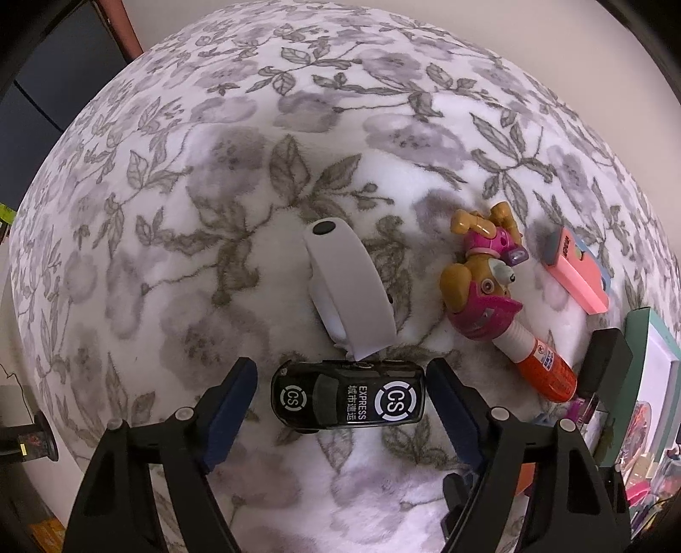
1. How long would a straight line from pixel (286, 504) to pixel (553, 310) be, in cm?
21.0 cm
2. Roughly how far is pixel (204, 149) from pixel (158, 418) in the actual scene, in cm?
18.8 cm
3. What's the depth to pixel (298, 138), in cm?
14.7 cm
4. Pixel (190, 187): how much farther than pixel (286, 504), in cm?
3.7 cm
